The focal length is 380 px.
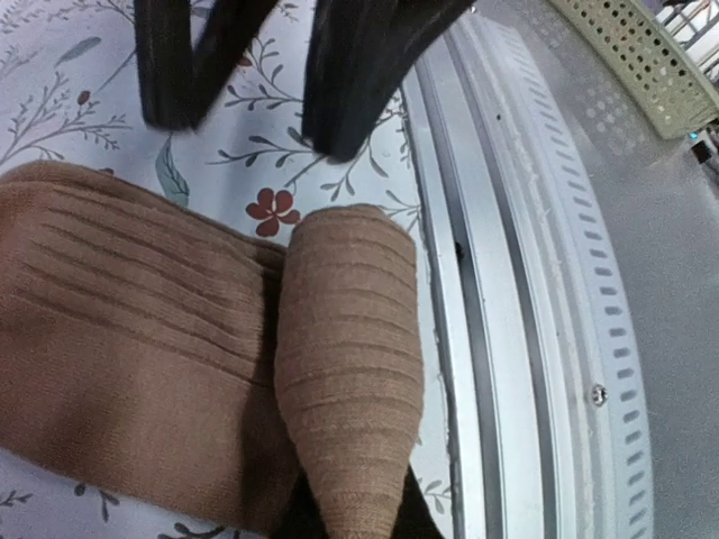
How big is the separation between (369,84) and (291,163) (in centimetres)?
7.9

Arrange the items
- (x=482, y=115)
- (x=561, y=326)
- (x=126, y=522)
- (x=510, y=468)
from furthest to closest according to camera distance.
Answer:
(x=482, y=115)
(x=561, y=326)
(x=510, y=468)
(x=126, y=522)

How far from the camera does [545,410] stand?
0.133 meters

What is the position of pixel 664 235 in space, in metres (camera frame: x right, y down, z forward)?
(0.238, -0.022, 0.230)

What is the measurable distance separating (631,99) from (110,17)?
48.2 centimetres

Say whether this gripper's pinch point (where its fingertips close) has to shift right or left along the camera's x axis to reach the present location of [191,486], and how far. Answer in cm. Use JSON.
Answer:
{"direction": "left", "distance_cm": 4.2}

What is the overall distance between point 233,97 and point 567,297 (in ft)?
0.559

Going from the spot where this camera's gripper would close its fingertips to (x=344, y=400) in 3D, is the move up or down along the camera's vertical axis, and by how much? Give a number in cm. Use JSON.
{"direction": "up", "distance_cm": 2.4}

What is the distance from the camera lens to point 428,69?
0.627 ft

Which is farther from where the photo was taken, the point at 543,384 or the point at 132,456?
the point at 543,384

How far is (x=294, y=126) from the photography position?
143 mm

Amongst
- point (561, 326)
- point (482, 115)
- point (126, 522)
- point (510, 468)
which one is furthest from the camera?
point (482, 115)

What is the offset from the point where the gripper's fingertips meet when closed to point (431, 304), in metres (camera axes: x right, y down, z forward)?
(0.027, -0.037, 0.041)

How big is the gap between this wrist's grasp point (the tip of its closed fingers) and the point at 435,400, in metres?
0.037

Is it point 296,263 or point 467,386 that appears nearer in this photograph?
point 296,263

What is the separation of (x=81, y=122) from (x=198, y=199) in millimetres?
60

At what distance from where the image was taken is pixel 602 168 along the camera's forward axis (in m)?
0.223

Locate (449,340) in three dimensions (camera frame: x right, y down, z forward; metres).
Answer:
(0.033, 0.027, 0.131)

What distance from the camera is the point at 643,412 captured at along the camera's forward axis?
0.498ft

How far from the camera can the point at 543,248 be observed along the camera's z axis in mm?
165

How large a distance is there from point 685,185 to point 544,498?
15.04 inches

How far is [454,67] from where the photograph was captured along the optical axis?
201 mm

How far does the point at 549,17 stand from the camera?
1.096ft

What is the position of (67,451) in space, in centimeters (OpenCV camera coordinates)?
(-7.5, 4.9, 7.2)

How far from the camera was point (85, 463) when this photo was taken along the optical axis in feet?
0.240

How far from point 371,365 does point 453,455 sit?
64 millimetres

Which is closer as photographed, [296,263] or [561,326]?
[296,263]
